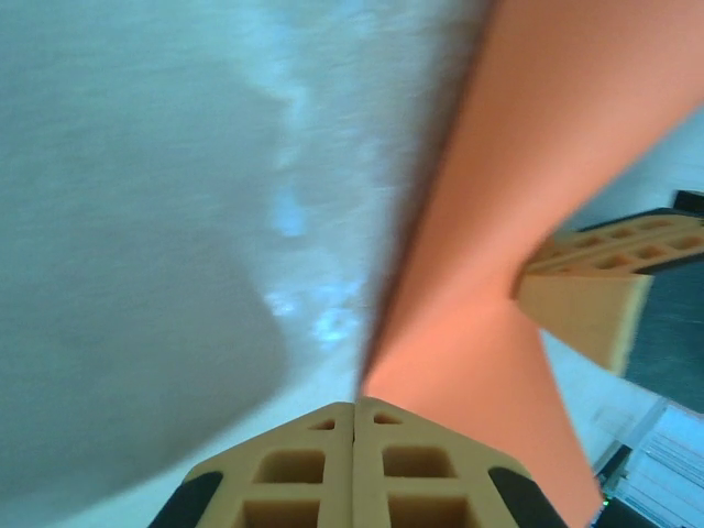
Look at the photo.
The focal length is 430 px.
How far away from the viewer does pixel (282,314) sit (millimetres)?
90
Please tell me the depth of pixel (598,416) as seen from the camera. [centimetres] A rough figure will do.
35
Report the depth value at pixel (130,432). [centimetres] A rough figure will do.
8
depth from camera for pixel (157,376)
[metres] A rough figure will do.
0.08
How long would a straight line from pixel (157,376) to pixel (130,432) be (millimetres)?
12
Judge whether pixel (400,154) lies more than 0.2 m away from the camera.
No
